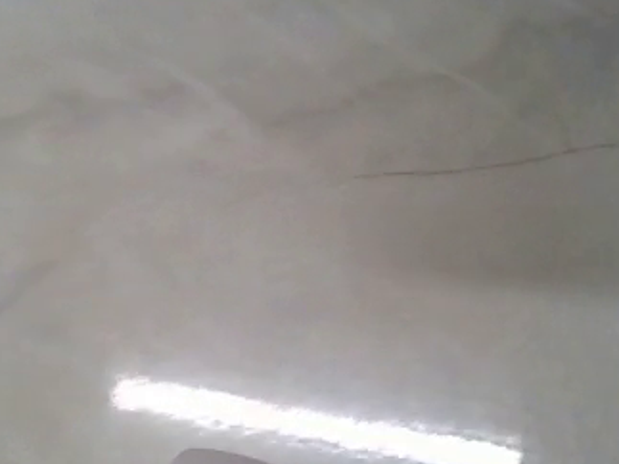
closer to camera: the surface at [476, 69] or the surface at [152, 296]?
Options: the surface at [476, 69] | the surface at [152, 296]
the surface at [476, 69]
Camera distance of the surface at [142, 261]?
Options: 94 mm | 135 mm
135 mm
Work out how far the surface at [526, 248] is from the camera's viewpoint.
Options: 193 mm | 70 mm | 116 mm | 42 mm
116 mm
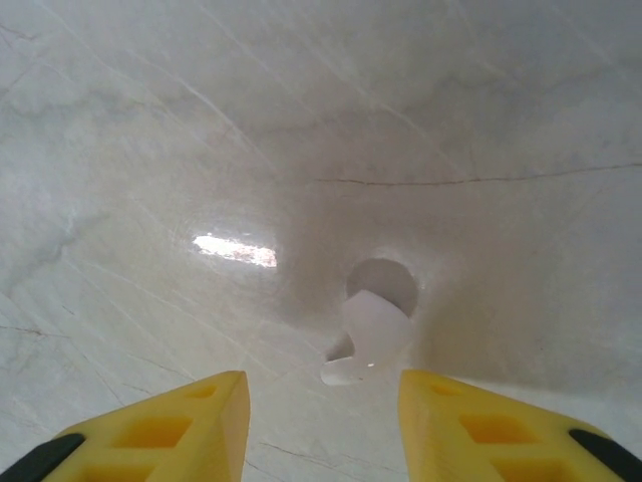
Camera distance of the surface at [301, 103]?
Options: 76 mm | 163 mm
76 mm
Work out how far the surface at [334, 337] is from the camera's viewpoint.
Options: 54 mm | 102 mm | 196 mm | 28 mm
102 mm
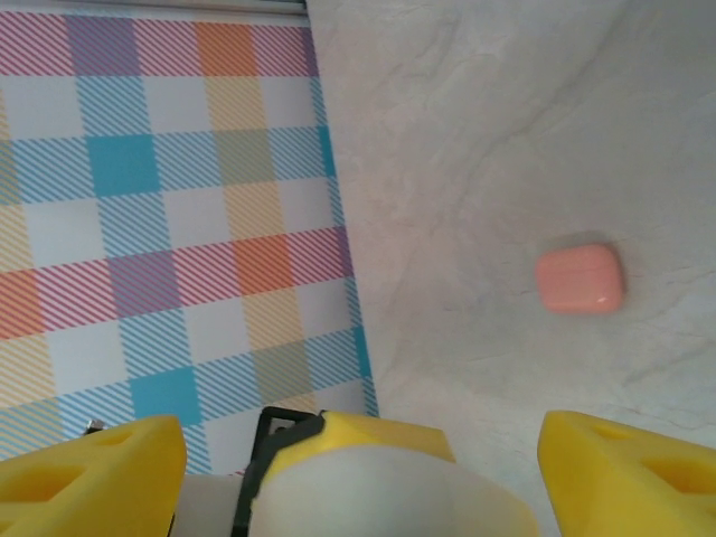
Camera distance of the surface at [312, 452]?
Options: 115 mm | 262 mm | 174 mm
115 mm
Work out how far the surface at [604, 143] is from the camera's viewpoint.
Options: 269 mm | 481 mm
269 mm
